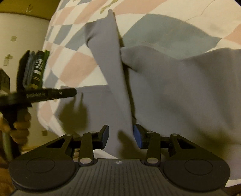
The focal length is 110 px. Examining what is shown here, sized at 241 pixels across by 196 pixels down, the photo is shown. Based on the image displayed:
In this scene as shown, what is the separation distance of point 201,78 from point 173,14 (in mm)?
123

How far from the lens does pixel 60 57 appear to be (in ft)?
1.275

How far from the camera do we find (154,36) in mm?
160

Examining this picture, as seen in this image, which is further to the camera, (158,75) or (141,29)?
(141,29)

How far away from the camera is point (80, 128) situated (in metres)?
0.267

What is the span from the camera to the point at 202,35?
4.43 inches

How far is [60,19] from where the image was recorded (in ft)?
1.567

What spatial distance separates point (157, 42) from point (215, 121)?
14.7 cm

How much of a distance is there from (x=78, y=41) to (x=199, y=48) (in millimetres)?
339

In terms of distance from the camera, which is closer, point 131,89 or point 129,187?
point 129,187

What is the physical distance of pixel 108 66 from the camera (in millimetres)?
210

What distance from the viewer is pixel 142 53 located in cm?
16.1

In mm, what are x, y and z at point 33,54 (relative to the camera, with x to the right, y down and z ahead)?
(-528, -295, 485)

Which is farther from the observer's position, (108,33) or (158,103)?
(108,33)

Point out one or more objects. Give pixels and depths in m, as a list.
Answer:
- grey garment (180, 93): 0.135 m

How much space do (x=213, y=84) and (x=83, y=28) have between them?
391 mm

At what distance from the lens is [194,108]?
0.407ft

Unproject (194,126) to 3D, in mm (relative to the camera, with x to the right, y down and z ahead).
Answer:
(96, 30, 121)
